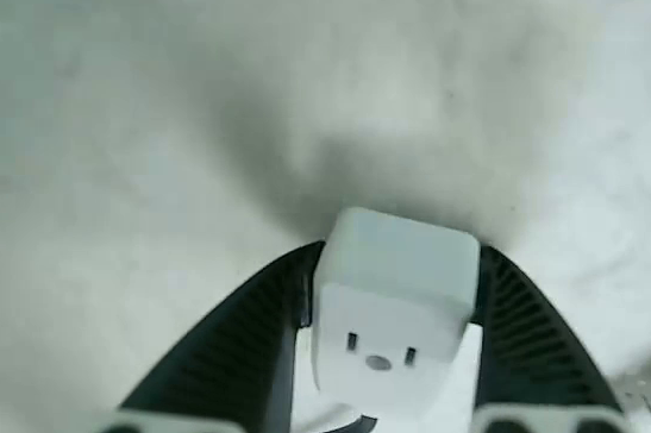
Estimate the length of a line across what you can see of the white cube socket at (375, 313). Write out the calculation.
Physical span ≈ 3.2 cm
Opposite edges: (312, 298), (463, 335)
Span in pixels = √((463 − 312)² + (335 − 298)²) = 155 px
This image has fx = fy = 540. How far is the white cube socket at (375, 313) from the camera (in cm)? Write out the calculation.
Depth = focal length × physical span / span in pixels = 540 × 3.2 / 155 = 11.1 cm
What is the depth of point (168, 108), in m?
0.111
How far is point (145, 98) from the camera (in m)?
0.110
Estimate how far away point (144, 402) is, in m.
0.083
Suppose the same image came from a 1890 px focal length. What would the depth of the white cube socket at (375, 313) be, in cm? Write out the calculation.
Depth = focal length × physical span / span in pixels = 1890 × 3.2 / 155 = 39.0 cm
